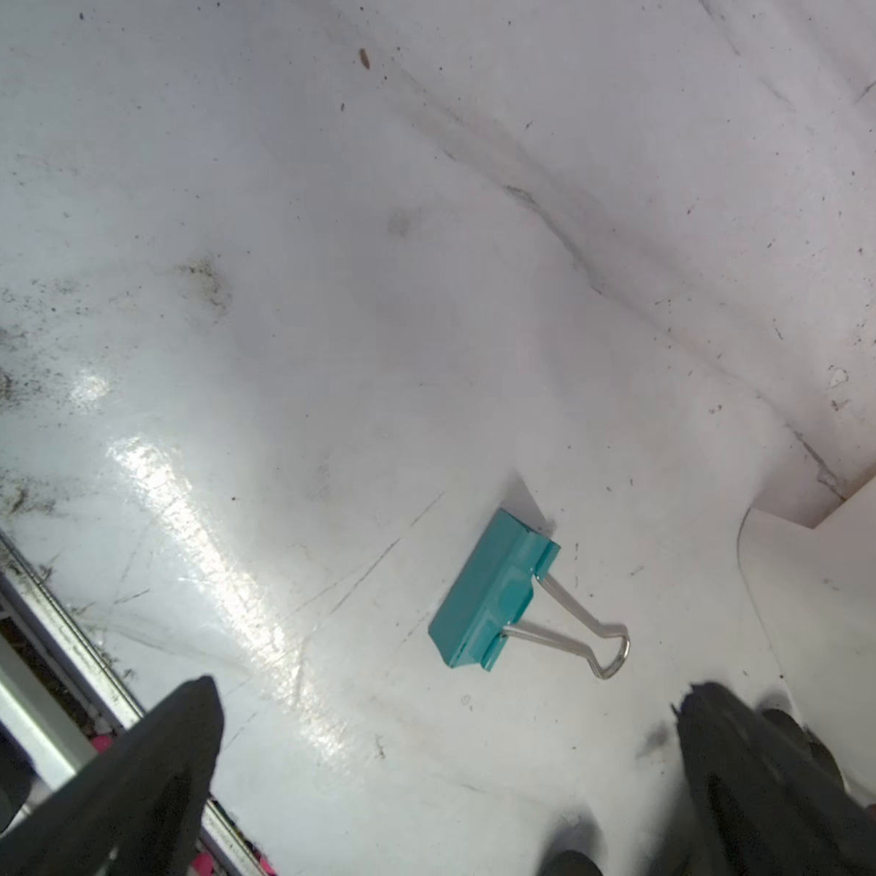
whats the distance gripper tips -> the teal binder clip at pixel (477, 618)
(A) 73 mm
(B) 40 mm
(A) 73 mm

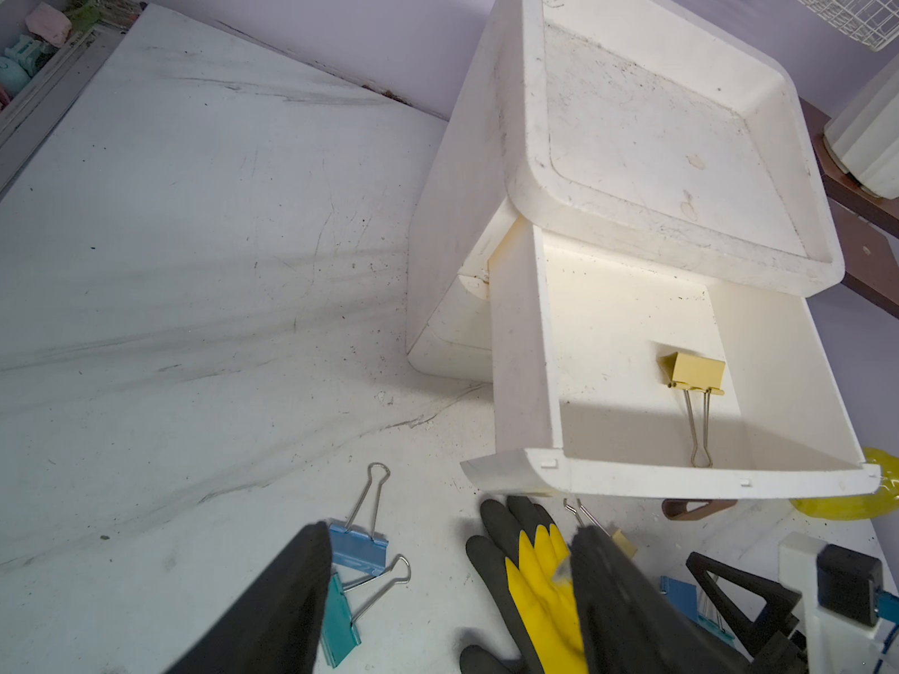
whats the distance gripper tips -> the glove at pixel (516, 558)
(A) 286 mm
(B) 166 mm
(A) 286 mm

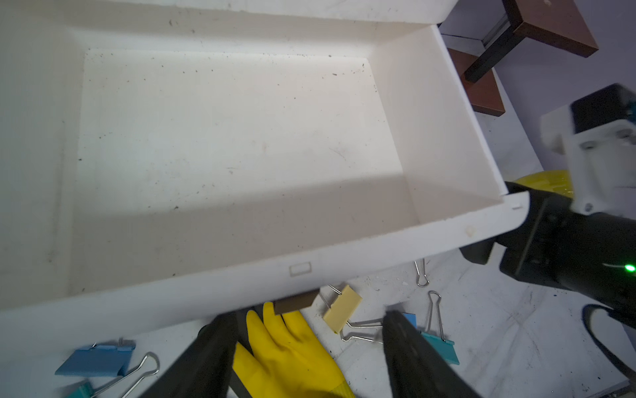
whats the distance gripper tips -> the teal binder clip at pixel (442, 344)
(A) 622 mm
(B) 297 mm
(B) 297 mm

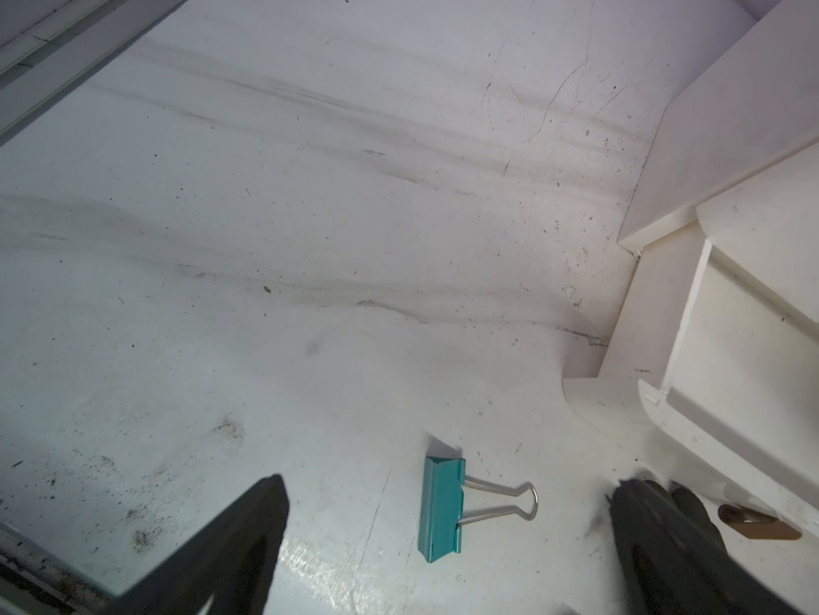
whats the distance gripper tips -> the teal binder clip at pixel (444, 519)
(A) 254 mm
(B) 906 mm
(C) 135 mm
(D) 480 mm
(C) 135 mm

